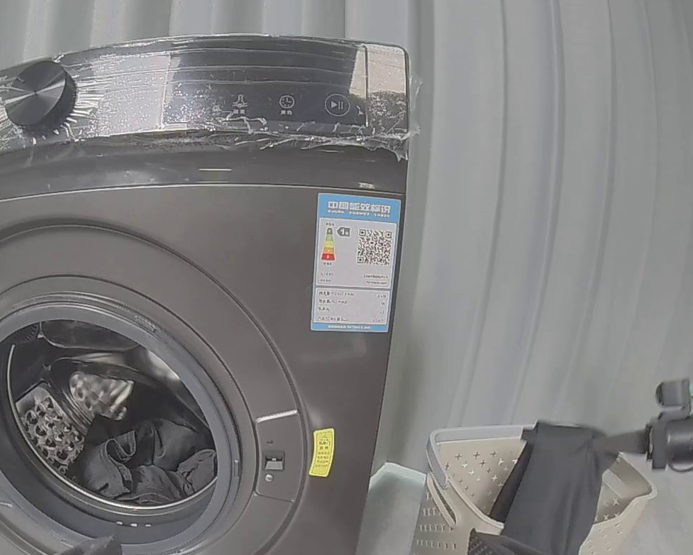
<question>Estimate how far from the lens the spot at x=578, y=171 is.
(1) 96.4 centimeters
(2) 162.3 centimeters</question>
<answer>1</answer>
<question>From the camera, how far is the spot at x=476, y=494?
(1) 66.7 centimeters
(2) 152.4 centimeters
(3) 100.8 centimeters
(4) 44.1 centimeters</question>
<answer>1</answer>
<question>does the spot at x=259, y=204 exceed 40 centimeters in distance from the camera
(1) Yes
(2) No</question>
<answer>2</answer>
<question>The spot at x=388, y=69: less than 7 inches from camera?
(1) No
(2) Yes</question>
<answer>1</answer>
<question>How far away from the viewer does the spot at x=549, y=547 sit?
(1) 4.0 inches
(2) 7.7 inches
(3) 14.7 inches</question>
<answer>3</answer>
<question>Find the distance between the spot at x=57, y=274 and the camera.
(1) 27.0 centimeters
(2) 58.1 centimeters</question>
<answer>1</answer>
